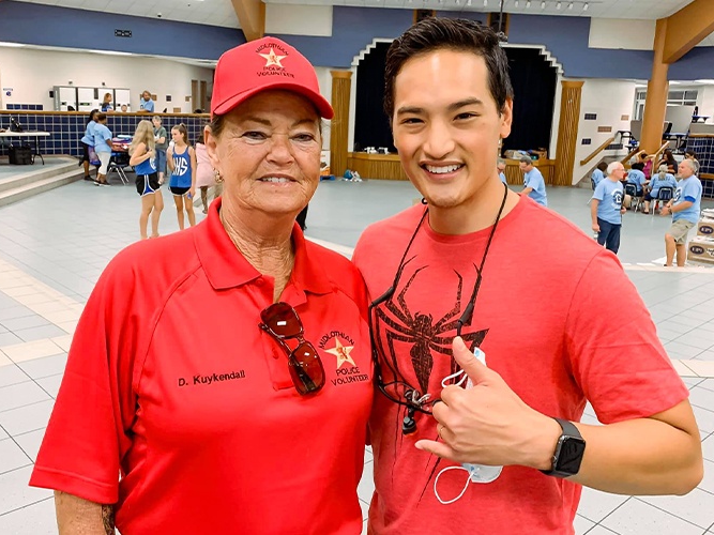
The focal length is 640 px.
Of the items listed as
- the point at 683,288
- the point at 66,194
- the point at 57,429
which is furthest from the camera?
the point at 66,194

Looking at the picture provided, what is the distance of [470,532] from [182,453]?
2.01 ft

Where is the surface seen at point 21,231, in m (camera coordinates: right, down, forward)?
(-4.76, -0.51, 9.05)

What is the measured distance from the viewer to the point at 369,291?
154 cm

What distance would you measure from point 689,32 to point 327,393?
18.9 metres

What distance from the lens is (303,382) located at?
1.26 metres

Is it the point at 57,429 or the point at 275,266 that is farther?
the point at 275,266

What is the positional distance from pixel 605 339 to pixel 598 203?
7491 mm

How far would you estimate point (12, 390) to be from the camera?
3.99m

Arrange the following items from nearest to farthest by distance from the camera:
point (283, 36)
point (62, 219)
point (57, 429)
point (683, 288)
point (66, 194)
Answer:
point (57, 429), point (683, 288), point (62, 219), point (66, 194), point (283, 36)

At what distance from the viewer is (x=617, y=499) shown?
3208 mm

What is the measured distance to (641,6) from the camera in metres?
16.8

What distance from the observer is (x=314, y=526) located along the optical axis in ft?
4.33

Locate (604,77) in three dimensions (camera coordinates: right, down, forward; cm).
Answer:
(708, -544, 1838)

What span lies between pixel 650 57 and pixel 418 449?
19502mm

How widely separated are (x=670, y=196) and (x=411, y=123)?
13672 millimetres

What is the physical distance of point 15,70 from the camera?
59.0 feet

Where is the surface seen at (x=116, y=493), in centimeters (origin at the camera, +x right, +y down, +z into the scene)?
(-47, 44, 124)

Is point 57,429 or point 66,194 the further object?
point 66,194

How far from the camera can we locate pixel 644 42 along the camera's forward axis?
1792cm

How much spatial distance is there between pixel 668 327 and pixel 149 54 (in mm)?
16168

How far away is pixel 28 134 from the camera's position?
48.3 ft

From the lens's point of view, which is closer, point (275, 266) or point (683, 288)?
point (275, 266)
